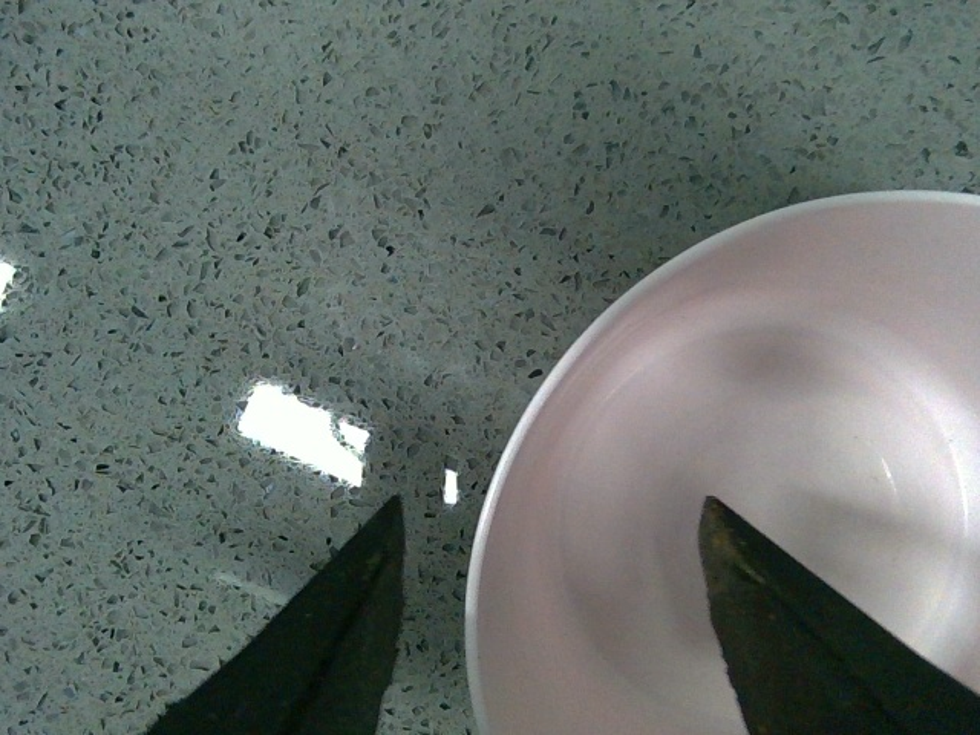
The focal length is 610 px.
Operator: fingertips to the plate near (787, 374), forward component along the approach axis only?
Robot: 3 cm.
Operator: In the wrist view, how should the gripper be shifted to sit in line with the plate near (787, 374)?
Robot: Right by 5 cm, up by 1 cm.
